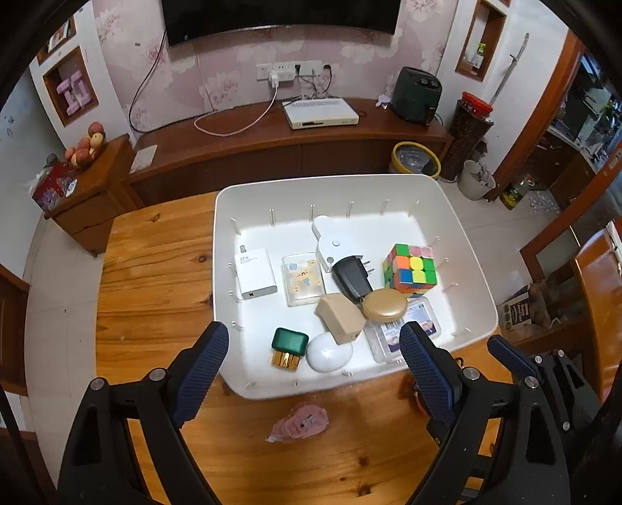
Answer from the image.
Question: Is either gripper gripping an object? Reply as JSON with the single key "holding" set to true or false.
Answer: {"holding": false}

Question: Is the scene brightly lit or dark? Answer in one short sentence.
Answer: The scene is brightly lit.

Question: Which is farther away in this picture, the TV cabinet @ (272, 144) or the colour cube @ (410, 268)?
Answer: the TV cabinet

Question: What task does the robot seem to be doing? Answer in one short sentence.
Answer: It seems to be sorting or picking up small household items at a tray.

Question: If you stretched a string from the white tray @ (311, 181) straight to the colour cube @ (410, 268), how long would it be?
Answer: 160 mm

